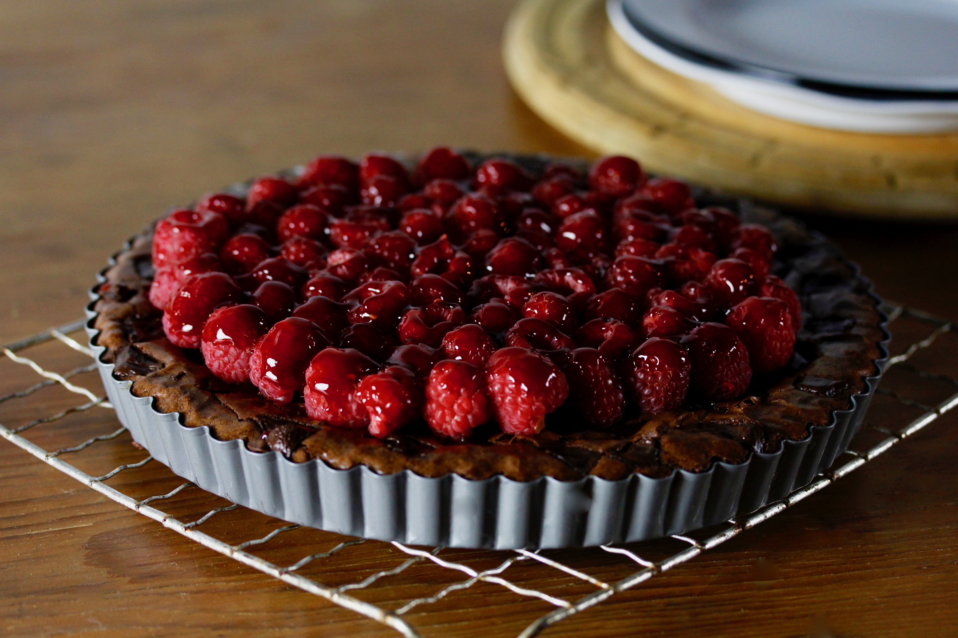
<question>Determine the length of the raspberry brownie tart at pixel (485, 349).</question>
<answer>About 242 millimeters.</answer>
<question>need distance the baked chocolate crust at pixel (564, 444) to the raspberry brownie tart at pixel (485, 349)</question>
<answer>About 38 millimeters.</answer>
<question>How long is the baked chocolate crust in reality?</question>
<answer>About 221 millimeters.</answer>
